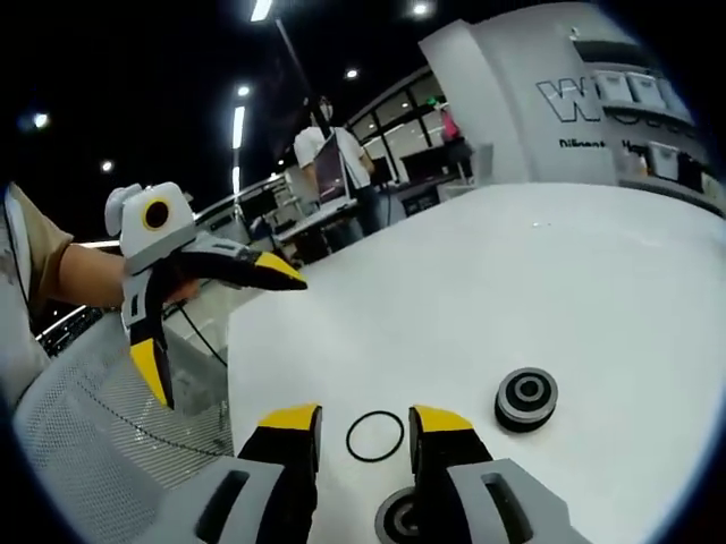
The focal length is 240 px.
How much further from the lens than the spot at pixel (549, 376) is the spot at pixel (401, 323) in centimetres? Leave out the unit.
15

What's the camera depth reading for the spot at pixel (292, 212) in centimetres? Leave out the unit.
382

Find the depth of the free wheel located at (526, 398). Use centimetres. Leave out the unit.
11

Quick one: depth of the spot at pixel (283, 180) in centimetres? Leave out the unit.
412

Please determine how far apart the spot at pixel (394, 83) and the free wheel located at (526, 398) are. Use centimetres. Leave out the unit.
360

